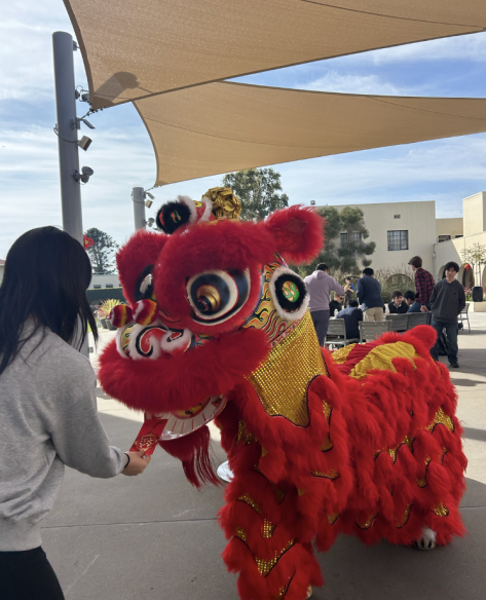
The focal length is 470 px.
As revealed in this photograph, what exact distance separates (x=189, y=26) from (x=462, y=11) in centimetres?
223

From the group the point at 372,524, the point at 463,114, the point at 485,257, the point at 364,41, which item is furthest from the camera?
the point at 485,257

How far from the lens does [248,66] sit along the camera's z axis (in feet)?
14.4

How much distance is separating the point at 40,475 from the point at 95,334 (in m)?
0.49

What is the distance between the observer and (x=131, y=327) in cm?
157

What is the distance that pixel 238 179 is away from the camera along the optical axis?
26687 millimetres

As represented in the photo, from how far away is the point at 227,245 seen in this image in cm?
146

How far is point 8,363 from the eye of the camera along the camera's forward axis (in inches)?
43.3

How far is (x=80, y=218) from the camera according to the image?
6.05 metres

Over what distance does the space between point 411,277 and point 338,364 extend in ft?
95.9

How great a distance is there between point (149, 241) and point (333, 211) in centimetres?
2919

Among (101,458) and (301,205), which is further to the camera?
(301,205)

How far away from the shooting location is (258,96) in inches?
237

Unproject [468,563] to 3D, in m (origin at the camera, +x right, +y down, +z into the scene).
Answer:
(1.03, 1.21, 2.15)

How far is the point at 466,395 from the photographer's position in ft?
16.9

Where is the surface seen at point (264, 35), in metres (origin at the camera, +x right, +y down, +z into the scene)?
(0.18, -2.24, 4.00)

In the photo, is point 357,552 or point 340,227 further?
point 340,227

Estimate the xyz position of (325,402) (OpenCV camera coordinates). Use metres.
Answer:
(0.30, 0.38, 1.73)

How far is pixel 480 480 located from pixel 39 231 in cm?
305

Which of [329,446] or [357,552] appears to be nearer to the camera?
[329,446]

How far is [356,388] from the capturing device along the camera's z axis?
1992mm

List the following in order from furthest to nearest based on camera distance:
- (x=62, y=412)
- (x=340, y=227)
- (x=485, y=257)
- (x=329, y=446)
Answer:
(x=340, y=227) > (x=485, y=257) > (x=329, y=446) > (x=62, y=412)

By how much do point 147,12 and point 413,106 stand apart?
12.8ft
